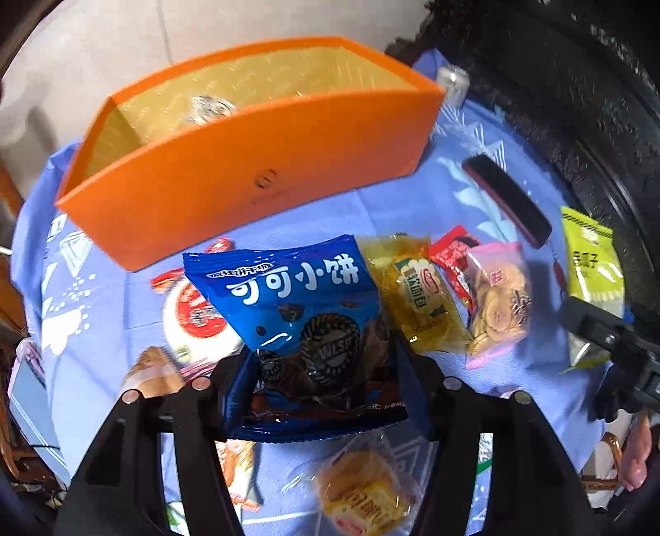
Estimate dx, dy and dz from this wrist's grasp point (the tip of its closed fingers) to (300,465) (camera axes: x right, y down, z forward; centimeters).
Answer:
(-1.9, 10.8, 1.5)

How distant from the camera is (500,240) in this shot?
239 mm

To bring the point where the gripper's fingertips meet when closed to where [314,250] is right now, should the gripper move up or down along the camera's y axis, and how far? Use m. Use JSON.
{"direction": "up", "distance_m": 0.045}

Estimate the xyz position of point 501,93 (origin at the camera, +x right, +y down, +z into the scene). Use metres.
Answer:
(0.330, -0.336, 0.301)

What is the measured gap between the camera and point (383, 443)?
0.514ft

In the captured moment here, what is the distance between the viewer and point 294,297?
101 mm

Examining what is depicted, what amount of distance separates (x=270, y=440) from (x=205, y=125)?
167 mm

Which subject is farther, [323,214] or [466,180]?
[466,180]

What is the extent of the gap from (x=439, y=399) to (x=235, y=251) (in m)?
0.10

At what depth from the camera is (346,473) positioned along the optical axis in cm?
12.4

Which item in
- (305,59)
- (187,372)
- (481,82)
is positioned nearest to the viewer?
(187,372)

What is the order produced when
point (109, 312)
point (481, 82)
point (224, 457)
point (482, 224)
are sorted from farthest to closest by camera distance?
point (481, 82), point (482, 224), point (109, 312), point (224, 457)

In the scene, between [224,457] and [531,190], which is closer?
[224,457]

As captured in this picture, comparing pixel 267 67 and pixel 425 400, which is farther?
pixel 267 67

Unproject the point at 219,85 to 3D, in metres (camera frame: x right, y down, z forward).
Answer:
(-0.145, -0.252, 0.253)

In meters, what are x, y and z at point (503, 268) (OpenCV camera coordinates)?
(0.141, -0.003, 0.168)

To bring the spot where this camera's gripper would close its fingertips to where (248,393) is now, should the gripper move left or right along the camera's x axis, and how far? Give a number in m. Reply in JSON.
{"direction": "left", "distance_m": 0.027}

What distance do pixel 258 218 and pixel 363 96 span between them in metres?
0.14

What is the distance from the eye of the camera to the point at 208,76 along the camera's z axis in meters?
0.23

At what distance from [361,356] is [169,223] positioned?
17.8cm

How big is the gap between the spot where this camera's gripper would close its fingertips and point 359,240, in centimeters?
11.2

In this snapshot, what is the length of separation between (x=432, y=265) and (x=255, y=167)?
0.15m

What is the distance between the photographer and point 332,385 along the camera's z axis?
0.280 feet

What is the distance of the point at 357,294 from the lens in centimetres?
11.5

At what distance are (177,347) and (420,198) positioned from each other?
27.2 centimetres

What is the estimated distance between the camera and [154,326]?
0.592 ft

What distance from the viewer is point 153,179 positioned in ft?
0.43
